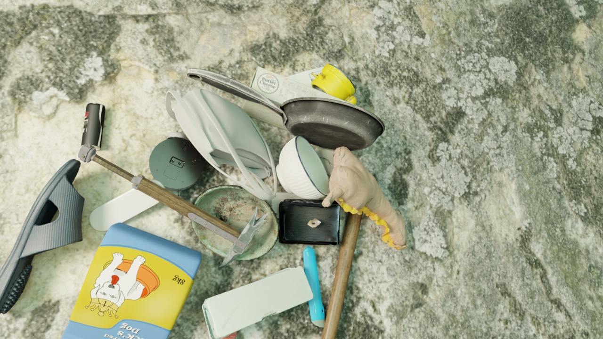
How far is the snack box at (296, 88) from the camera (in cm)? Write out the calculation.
Edge pixels: (242, 106), (356, 102)
Actual span parallel to the image plane ≈ 22.4 cm
Span in pixels = √((356 - 242)² + (106 - 102)²) = 114 px
Focal length ≈ 430 px
Depth = focal length × actual span / span in pixels = 430 × 22.4 / 114 = 84.5 cm
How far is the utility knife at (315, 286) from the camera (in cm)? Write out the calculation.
Edge pixels: (306, 245), (319, 327)
Actual span parallel to the image plane ≈ 15.9 cm
Span in pixels = √((319 - 306)² + (327 - 245)²) = 83 px
Depth = focal length × actual span / span in pixels = 430 × 15.9 / 83 = 82.4 cm
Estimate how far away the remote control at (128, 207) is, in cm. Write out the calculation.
Edge pixels: (91, 226), (149, 196)
Actual span parallel to the image plane ≈ 11.2 cm
Span in pixels = √((149 - 91)² + (226 - 196)²) = 65 px
Depth = focal length × actual span / span in pixels = 430 × 11.2 / 65 = 74.1 cm
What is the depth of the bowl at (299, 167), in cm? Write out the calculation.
Edge pixels: (302, 137), (302, 198)
Actual span parallel to the image plane ≈ 11.0 cm
Span in pixels = 198 - 137 = 61 px
Depth = focal length × actual span / span in pixels = 430 × 11.0 / 61 = 77.5 cm
